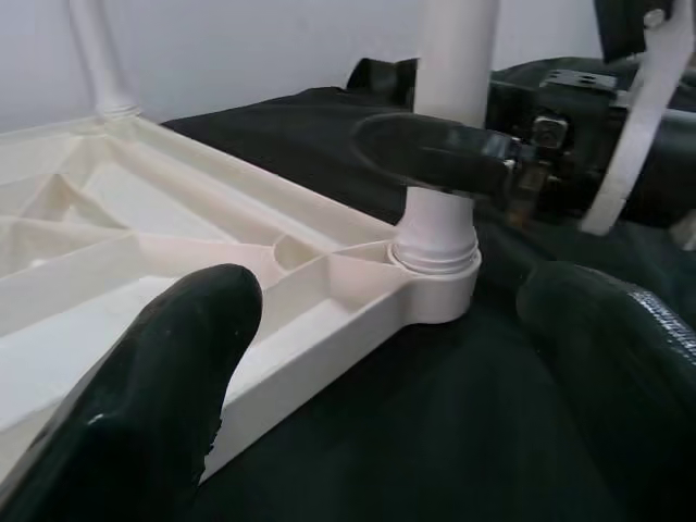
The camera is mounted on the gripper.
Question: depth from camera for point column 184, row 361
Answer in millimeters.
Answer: Point column 184, row 361 has a depth from the camera of 66 millimeters.

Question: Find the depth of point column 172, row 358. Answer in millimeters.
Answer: The distance from the camera to point column 172, row 358 is 64 millimeters.

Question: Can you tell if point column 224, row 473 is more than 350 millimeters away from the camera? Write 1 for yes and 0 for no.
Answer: 0

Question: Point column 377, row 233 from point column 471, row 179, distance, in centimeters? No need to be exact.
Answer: Between point column 377, row 233 and point column 471, row 179, the distance is 9 centimeters.

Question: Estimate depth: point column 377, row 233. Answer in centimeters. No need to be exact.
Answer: The distance from the camera to point column 377, row 233 is 25 centimeters.

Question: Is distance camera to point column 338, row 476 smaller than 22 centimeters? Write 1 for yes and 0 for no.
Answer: 1

